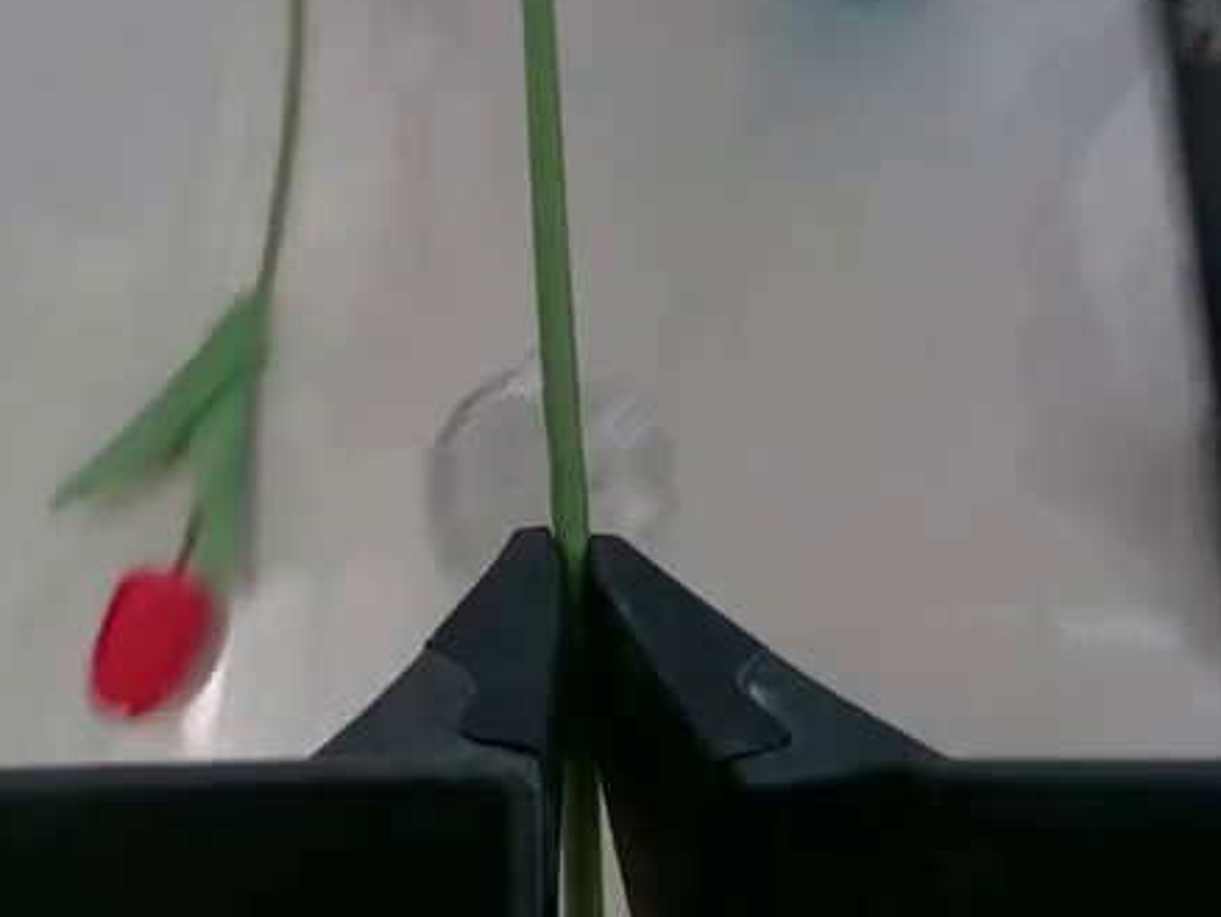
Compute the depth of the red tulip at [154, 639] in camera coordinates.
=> 27.4 cm
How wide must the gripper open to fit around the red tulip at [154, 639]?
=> 3.1 cm
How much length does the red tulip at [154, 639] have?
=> 4.5 cm
